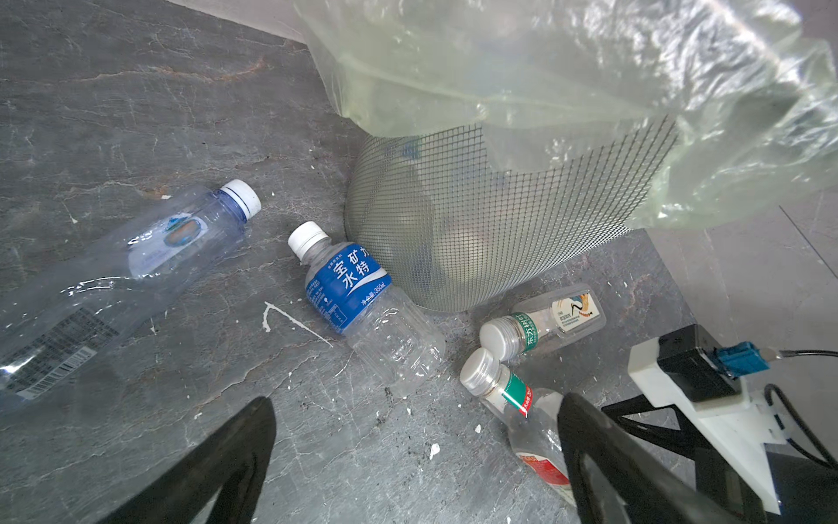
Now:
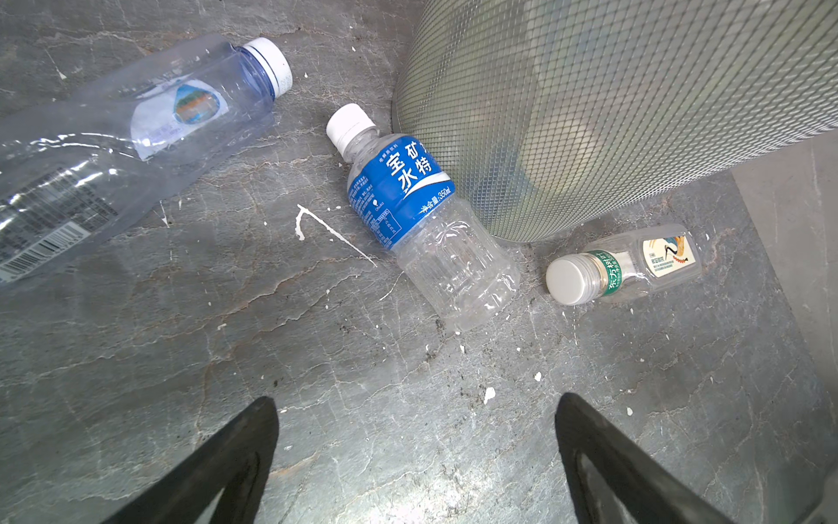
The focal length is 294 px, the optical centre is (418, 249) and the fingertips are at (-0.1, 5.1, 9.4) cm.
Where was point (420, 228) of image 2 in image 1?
[362, 316]
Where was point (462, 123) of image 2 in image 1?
[391, 233]
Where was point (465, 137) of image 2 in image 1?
[394, 242]
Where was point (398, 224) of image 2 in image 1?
[344, 315]
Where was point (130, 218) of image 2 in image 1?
[127, 334]
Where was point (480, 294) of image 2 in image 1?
[412, 364]
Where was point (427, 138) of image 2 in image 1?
[369, 240]
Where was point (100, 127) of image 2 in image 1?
[111, 272]
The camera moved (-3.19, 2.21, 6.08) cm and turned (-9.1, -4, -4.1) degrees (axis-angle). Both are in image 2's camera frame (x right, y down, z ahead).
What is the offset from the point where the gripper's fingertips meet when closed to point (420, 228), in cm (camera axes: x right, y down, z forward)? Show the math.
Match in image 1: (362, 316)
Lens distortion: small
Corrected for the turn = (362, 316) rotated by (9.1, 4, 4.1) degrees = (381, 264)
Parallax in x = 381 - 420 = -39 px
Pixels from centre = 381 - 418 = -37 px
Depth = (focal length × move right - pixels from centre × move ahead) / parallax = (294 × (-3.19) - (-37) × 6.08) / (-39) = (-937.86 - (-224.96)) / (-39) = -712.9 / (-39) = 18.3 cm
Right of the camera = (x - centre x) × depth / focal length = (420 - 418) × 18.3 / 294 = 0.1 cm
Down from the camera = (y - centre y) × depth / focal length = (228 - 249) × 18.3 / 294 = -1.3 cm
Offset = (right, down, depth) - fingertips = (0.1, -1.3, 18.3) - (-0.1, 5.1, 9.4) = (0.2, -6.4, 8.9) cm
Between the fingers? no
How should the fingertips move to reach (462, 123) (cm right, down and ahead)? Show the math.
Match in image 1: (391, 233)
Lens distortion: small, but non-square pixels can throw off triangulation
Depth by eye ≈ 19.4 cm
Right of the camera ≈ 2.9 cm
Down from the camera ≈ -7.7 cm
Offset = (right, down, depth) - fingertips = (2.9, -7.7, 19.4) - (-0.1, 5.1, 9.4) = (3.0, -12.8, 10.0) cm
Between the fingers? no
